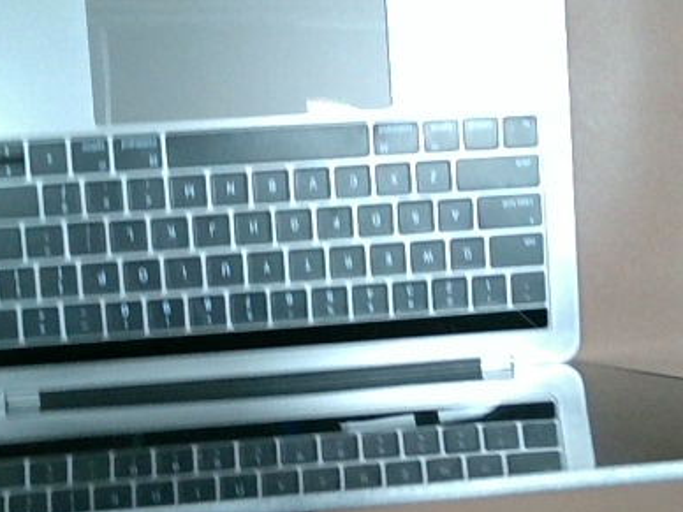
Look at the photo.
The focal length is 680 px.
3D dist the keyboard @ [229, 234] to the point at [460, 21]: 0.145 meters.
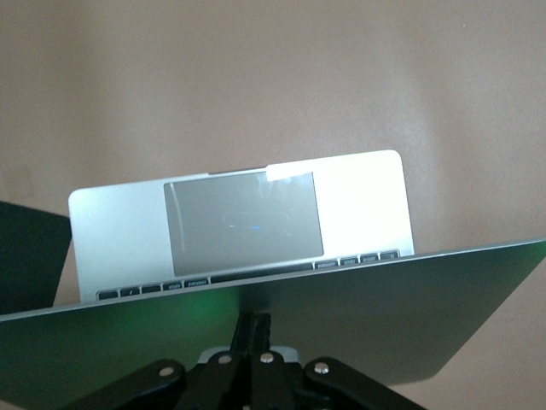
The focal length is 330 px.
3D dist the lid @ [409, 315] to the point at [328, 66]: 0.238 meters.
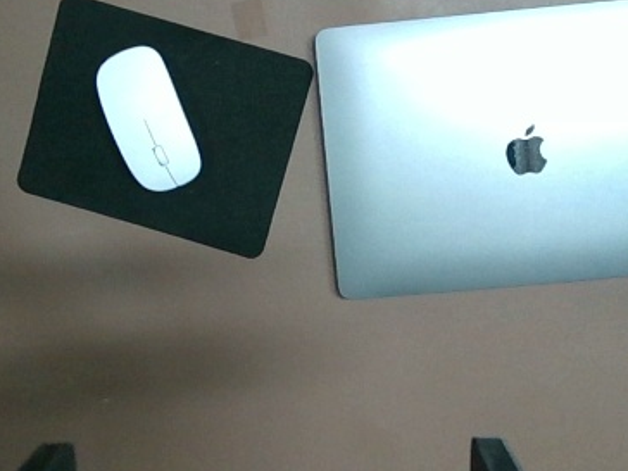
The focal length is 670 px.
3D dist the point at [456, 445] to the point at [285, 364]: 0.156 meters.
